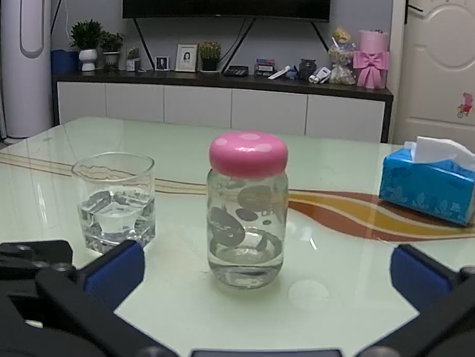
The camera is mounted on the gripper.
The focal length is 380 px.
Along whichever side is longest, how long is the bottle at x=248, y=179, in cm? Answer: That's around 13.5 cm.
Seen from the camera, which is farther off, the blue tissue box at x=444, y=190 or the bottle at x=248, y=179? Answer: The blue tissue box is the farther one.
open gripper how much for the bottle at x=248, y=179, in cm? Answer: Looks like 6.6 cm.
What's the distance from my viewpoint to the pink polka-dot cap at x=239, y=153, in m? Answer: Its depth is about 0.289 m.
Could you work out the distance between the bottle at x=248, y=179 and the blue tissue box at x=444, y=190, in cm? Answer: 29.8 cm
